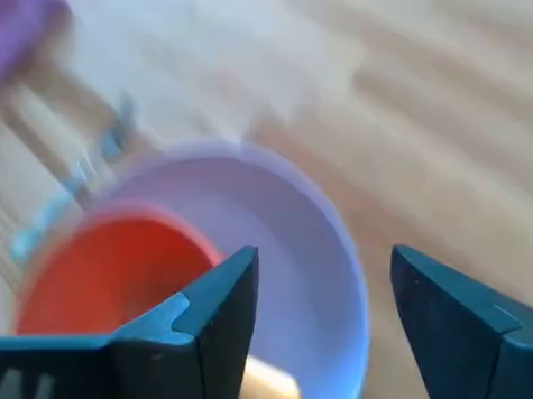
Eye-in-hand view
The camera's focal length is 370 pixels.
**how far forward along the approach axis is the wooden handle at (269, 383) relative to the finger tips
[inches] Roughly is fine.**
4in.

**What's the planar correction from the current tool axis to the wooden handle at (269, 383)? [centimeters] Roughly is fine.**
Left by 3cm / down by 15cm.

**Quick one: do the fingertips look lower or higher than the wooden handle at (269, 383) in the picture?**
Higher.

